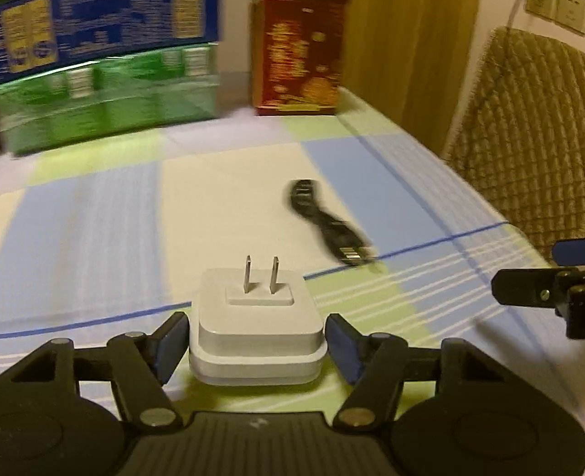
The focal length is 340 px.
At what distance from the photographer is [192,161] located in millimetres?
302

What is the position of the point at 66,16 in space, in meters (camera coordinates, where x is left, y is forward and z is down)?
(0.218, 0.229, -0.224)

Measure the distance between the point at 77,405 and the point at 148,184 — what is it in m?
0.25

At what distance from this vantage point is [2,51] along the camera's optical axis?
0.21m

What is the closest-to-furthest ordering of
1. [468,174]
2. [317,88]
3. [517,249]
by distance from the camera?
[517,249] < [317,88] < [468,174]

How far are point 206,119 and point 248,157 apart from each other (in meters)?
0.10

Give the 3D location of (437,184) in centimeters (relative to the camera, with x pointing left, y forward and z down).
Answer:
(-14.5, 31.4, -5.3)

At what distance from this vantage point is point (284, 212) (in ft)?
0.85

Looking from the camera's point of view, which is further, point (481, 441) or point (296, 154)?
point (296, 154)

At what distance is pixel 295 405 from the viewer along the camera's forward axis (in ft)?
0.50

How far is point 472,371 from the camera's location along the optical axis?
0.08m

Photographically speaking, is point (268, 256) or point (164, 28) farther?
point (164, 28)

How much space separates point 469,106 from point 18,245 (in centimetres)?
84.7

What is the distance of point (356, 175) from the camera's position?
0.31m

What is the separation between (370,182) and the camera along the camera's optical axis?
303mm

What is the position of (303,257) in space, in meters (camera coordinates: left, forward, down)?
(-0.007, 0.226, 0.013)

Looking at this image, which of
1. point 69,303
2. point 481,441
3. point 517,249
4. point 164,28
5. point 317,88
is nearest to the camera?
point 481,441

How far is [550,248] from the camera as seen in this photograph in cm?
54.6

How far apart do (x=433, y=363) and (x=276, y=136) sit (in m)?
0.30

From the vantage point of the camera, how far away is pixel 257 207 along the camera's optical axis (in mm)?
261

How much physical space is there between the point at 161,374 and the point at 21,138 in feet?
1.16

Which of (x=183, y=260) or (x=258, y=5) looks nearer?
(x=183, y=260)

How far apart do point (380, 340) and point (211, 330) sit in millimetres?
61
